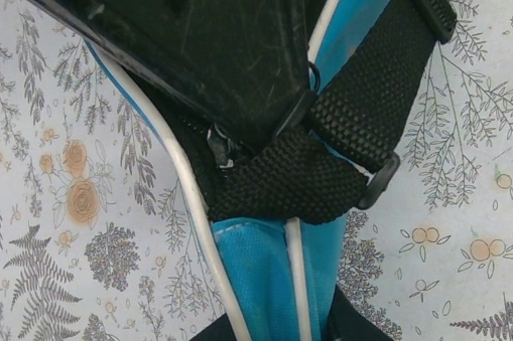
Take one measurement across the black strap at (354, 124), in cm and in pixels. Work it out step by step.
Actual size ~ 2.1 cm
Edge pixels: (321, 94), (397, 165)
Size in pixels = sqrt((397 - 321)**2 + (165 - 94)**2) = 104 px
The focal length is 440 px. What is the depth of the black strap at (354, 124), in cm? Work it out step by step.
Distance from the camera = focal length * actual size / size in pixels = 440 * 2.1 / 104 = 8.9 cm
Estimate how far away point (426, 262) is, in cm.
27.3
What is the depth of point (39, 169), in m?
0.41
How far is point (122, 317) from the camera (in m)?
0.38
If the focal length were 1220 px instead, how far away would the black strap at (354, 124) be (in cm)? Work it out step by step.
Distance from the camera = focal length * actual size / size in pixels = 1220 * 2.1 / 104 = 24.6 cm
